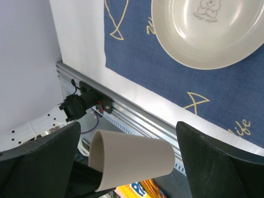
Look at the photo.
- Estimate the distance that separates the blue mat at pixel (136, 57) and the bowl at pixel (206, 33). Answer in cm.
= 18.1
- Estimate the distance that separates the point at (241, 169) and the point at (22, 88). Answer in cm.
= 85.6
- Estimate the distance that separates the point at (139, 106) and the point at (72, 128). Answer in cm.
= 37.9
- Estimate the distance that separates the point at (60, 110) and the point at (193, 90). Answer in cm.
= 41.5
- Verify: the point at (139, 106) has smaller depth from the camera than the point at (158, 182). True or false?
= True.
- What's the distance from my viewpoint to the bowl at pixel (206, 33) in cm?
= 27.9
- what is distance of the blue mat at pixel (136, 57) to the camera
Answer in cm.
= 41.6
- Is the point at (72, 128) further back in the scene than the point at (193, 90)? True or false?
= False.
